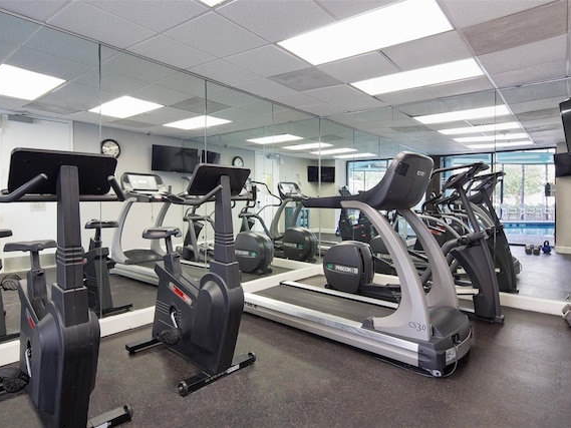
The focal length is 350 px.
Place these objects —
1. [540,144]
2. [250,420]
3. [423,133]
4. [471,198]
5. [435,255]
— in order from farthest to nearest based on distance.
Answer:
[423,133]
[540,144]
[471,198]
[435,255]
[250,420]

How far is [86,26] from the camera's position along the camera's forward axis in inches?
116

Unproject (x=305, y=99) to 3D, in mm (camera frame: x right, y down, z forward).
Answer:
(298, -1708, 5214)

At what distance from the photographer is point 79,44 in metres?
3.19

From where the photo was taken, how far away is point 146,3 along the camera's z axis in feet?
8.54

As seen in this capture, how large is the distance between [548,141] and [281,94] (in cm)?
409

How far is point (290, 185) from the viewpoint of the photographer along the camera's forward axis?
241 inches

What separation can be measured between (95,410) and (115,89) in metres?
3.18

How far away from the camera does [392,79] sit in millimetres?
4311

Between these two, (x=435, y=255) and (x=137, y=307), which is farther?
(x=137, y=307)

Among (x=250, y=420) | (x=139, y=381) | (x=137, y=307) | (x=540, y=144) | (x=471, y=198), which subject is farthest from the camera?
(x=540, y=144)

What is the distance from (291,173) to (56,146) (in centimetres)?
403

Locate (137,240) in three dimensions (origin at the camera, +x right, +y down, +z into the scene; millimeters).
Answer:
(-1819, 322, 4263)

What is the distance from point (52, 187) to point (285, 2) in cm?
208

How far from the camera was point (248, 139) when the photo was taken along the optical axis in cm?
563

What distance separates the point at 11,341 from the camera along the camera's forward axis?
2.66m

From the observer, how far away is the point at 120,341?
2972mm

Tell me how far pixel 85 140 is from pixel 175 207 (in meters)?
1.49

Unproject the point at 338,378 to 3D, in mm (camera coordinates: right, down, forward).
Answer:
(360, 1117, 2374)

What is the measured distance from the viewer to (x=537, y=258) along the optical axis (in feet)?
20.8

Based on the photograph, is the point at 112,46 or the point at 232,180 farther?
the point at 112,46

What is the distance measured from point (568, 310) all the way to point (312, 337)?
8.04 feet

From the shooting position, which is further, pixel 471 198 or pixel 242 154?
pixel 242 154
